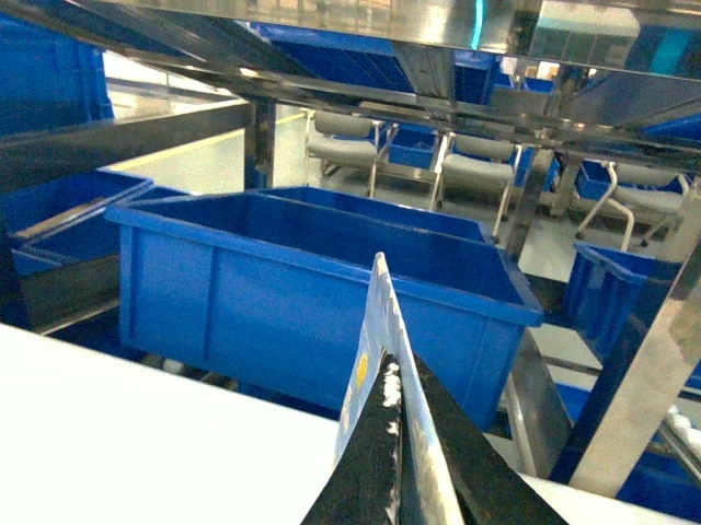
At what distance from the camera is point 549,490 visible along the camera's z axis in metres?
0.35

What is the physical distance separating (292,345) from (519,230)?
2.279 ft

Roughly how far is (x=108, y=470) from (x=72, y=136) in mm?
488

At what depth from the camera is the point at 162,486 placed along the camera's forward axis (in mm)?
325

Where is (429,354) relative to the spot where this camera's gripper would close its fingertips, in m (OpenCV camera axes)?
(0.059, 0.062, 0.338)

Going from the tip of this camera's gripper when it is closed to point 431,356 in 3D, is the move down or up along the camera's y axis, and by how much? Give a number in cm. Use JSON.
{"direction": "down", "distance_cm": 6.3}

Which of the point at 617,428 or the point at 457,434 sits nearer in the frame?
the point at 457,434

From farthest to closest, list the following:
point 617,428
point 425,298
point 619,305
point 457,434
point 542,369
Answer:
point 619,305 → point 542,369 → point 425,298 → point 617,428 → point 457,434

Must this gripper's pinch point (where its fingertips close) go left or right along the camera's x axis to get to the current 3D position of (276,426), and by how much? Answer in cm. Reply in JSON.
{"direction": "left", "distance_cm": 8.4}

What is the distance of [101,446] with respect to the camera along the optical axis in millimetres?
347

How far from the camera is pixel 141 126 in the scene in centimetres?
73.0

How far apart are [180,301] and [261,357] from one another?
0.11m

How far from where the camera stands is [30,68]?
1.951ft

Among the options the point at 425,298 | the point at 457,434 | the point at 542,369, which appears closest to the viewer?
the point at 457,434

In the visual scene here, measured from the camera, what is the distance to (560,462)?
1.309 ft

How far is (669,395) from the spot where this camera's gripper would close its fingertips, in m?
0.31

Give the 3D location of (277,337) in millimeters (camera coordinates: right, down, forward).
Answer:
(-90, 72, 470)

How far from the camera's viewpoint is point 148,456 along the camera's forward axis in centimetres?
34.6

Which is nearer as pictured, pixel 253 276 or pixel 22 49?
pixel 253 276

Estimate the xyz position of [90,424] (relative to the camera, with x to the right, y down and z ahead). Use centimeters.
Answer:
(-22.8, 13.0, 36.4)

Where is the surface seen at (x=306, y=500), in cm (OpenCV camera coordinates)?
(-4.2, 17.5, 32.9)

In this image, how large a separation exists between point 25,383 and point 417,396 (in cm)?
45.2

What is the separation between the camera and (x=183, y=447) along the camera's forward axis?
35.7 cm

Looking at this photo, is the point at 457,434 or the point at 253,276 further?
the point at 253,276

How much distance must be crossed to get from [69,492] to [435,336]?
321mm

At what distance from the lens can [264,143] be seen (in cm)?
108.1
